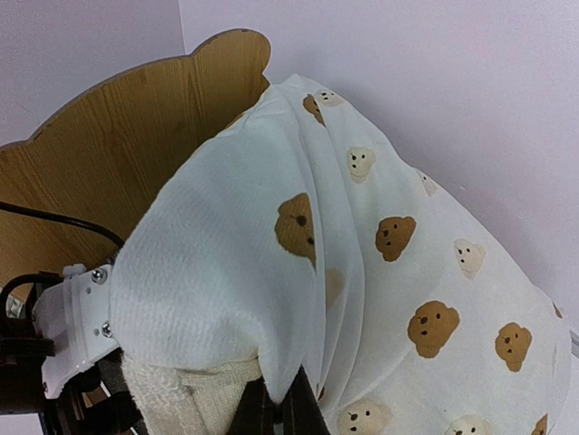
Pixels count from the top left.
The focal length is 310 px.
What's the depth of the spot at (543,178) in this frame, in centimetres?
28.7

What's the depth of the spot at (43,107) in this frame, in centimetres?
42.1

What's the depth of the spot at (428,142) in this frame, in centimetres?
38.2

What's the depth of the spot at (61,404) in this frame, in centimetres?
11.3

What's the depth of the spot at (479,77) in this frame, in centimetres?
28.1

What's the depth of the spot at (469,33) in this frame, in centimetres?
25.6

